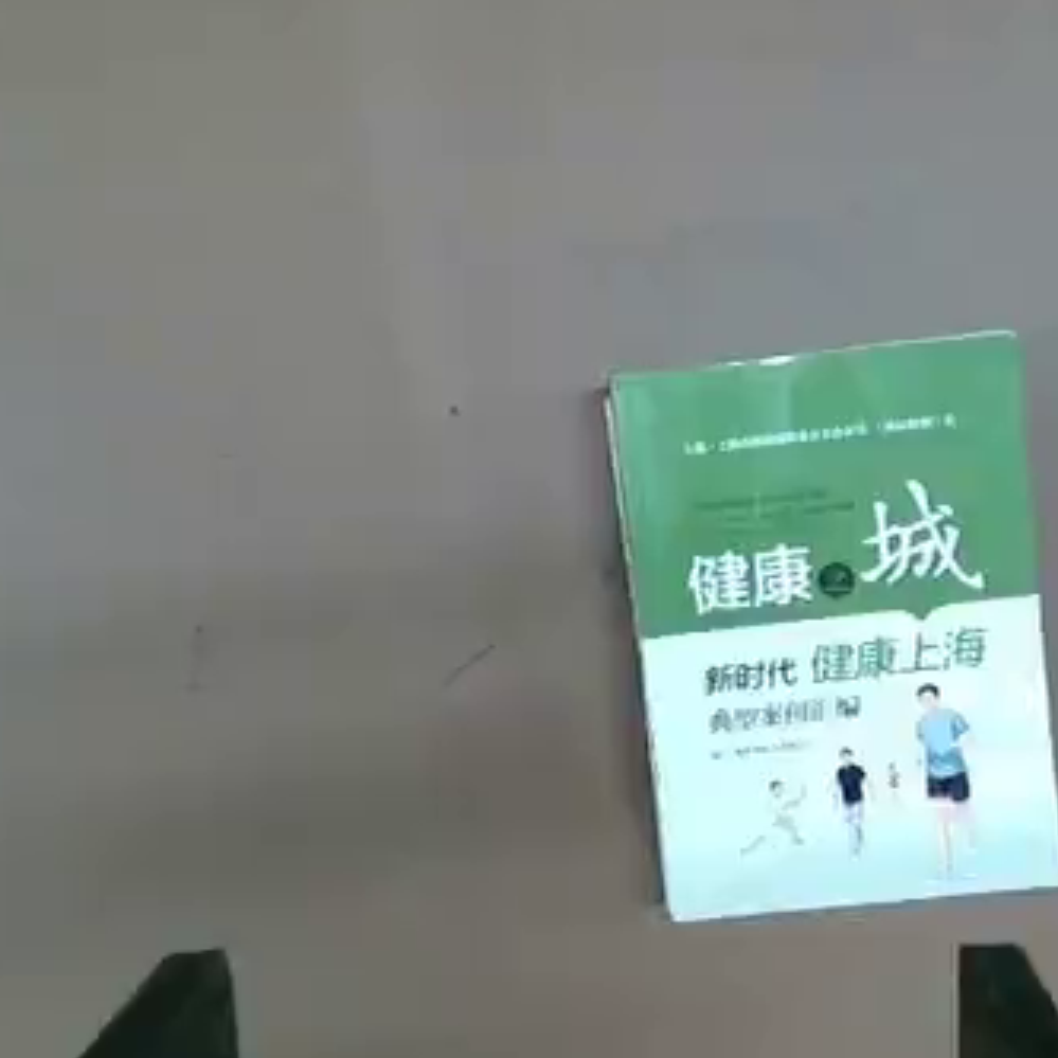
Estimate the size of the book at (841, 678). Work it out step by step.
Physical size ~ 24.0 cm
Edge pixels: (812, 353), (862, 903)
Apparent size = sqrt((862 - 812)**2 + (903 - 353)**2) = 552 px
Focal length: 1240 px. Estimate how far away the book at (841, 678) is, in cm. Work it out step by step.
Distance from the camera = focal length * physical size / apparent size = 1240 * 24.0 / 552 = 53.9 cm
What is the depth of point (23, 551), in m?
0.566
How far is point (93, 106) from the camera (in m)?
0.552
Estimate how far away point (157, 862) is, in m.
0.576
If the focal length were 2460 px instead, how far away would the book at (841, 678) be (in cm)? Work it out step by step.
Distance from the camera = focal length * physical size / apparent size = 2460 * 24.0 / 552 = 107.0 cm
